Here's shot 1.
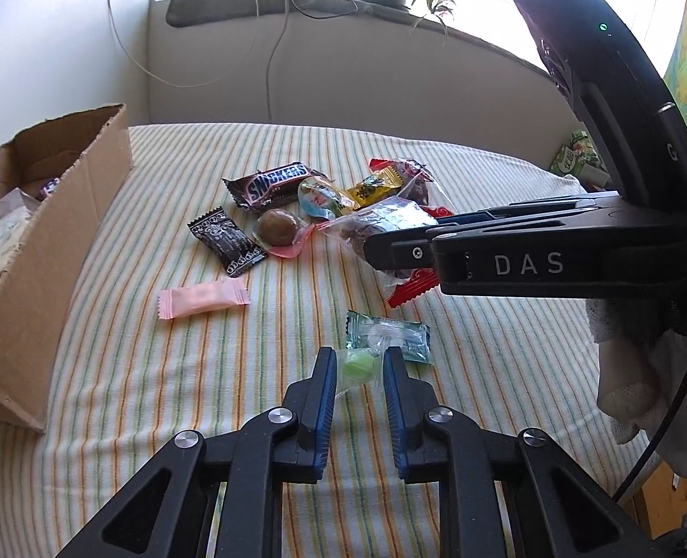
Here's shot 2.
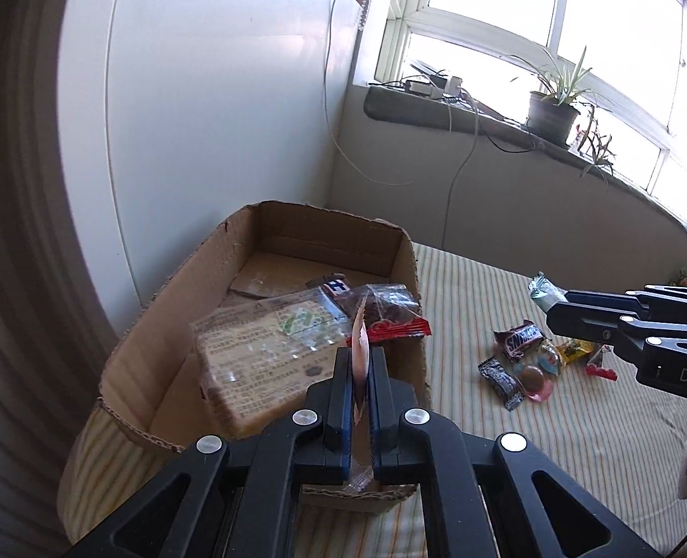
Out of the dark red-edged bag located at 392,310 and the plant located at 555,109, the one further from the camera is the plant.
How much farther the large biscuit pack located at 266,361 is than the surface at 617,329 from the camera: 0.079 meters.
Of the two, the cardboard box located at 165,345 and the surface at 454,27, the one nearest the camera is the cardboard box located at 165,345.
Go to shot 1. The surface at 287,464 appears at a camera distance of 0.065 meters.
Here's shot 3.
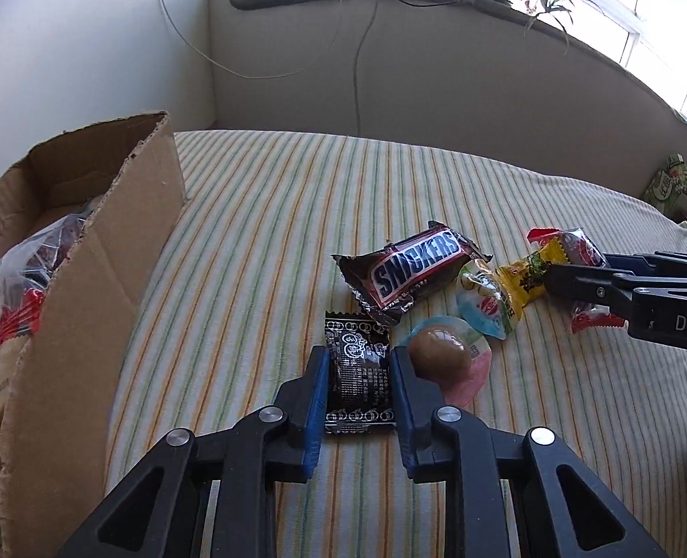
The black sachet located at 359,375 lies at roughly 0.113 meters from the camera.
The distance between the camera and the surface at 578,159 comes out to 0.535 meters.
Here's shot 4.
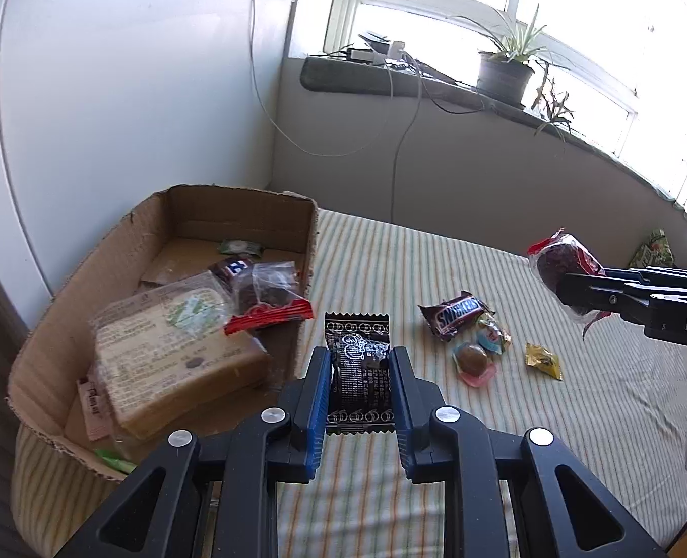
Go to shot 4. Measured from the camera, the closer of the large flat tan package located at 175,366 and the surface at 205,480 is the surface at 205,480.
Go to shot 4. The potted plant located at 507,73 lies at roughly 0.513 meters from the camera.
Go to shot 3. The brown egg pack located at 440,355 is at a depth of 0.116 meters.
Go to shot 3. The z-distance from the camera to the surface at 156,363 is 0.115 meters.
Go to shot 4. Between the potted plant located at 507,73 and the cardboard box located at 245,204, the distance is 0.646 meters.
